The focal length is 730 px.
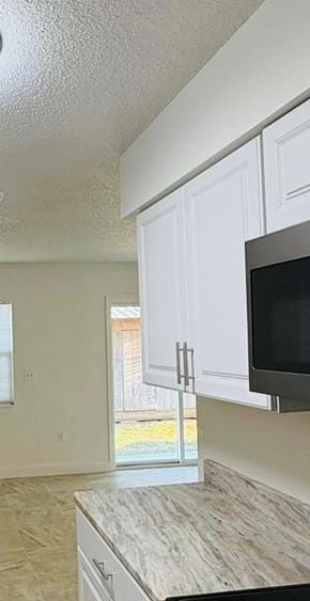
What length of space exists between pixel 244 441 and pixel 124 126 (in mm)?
1361

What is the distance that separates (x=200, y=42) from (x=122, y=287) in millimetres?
6453

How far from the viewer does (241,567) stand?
81.0 inches

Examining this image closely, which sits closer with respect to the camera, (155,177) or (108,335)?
(155,177)

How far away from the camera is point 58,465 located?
833cm

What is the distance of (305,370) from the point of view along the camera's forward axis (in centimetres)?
157

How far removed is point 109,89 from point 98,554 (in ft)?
5.42

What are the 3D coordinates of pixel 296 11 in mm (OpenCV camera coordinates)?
(338, -687, 1761)

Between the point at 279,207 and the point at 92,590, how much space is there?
1697 millimetres

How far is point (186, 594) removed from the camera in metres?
1.82

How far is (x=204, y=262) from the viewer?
95.6 inches

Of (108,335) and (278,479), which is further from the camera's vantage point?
(108,335)

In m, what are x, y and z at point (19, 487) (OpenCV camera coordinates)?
(-1.42, 1.97, 7.65)

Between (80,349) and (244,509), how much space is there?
5912 mm

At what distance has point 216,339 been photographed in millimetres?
2337

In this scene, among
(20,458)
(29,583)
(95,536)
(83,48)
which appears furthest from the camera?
(20,458)

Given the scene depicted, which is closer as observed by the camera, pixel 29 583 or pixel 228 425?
pixel 228 425

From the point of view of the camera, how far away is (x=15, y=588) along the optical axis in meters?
4.53

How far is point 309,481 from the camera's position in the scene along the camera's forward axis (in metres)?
2.29

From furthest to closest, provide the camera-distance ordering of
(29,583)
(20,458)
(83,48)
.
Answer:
(20,458) → (29,583) → (83,48)

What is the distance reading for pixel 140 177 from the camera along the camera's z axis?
3.15 m

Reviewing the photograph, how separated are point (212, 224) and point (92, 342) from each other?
20.6ft

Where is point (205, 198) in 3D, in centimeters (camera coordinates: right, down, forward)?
(17, -34, 243)
